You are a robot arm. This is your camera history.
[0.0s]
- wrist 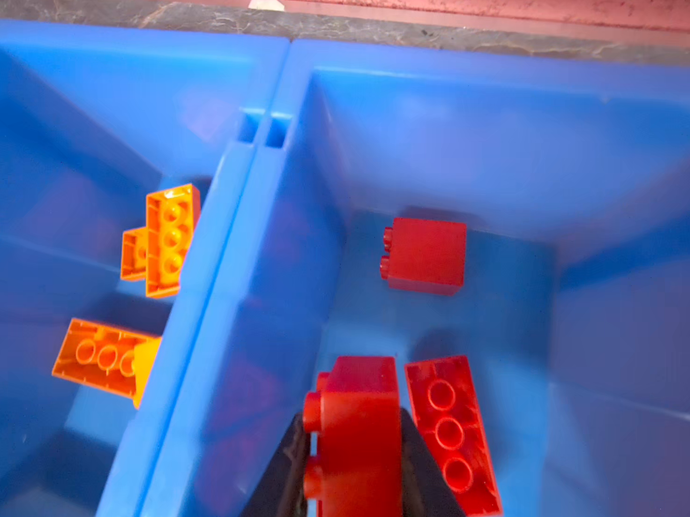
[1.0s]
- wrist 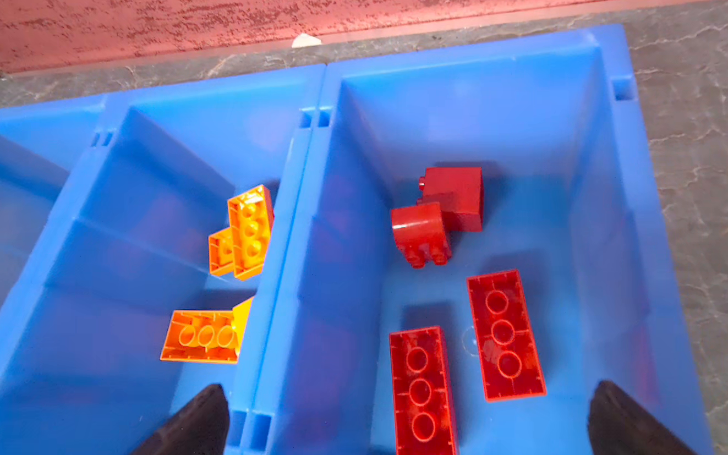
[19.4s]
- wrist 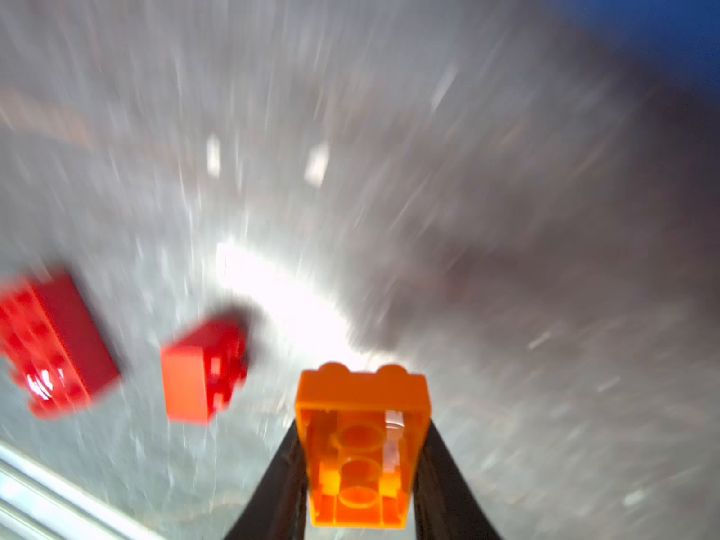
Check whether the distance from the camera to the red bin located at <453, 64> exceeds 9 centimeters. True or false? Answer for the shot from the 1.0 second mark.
true
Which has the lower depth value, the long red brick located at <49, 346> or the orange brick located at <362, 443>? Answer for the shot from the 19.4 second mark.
the orange brick
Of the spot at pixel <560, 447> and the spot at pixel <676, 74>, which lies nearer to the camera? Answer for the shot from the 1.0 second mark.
the spot at pixel <560, 447>
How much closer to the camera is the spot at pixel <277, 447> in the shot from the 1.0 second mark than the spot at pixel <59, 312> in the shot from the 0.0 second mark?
3.8 centimeters
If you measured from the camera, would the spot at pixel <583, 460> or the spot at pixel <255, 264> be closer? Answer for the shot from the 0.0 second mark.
the spot at pixel <255, 264>
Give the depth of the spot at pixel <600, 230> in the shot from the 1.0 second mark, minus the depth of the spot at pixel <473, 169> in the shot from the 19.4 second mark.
4.3 centimeters
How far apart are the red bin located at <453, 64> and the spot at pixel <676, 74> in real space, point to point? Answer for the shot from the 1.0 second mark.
20.0 centimeters
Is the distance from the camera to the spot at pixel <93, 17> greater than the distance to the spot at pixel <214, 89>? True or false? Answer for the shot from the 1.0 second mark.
true
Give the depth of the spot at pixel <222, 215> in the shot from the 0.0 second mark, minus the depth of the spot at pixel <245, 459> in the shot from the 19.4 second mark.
-7.5 centimeters
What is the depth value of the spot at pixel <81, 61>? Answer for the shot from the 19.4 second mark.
13.3 centimeters
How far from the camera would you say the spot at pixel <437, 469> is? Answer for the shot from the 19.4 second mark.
7.2 centimeters
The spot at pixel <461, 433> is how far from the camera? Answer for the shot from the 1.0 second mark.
22.0 centimeters
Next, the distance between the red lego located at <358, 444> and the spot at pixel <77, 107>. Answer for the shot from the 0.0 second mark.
21.5 centimeters
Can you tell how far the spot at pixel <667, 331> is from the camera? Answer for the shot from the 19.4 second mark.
13.8 centimeters
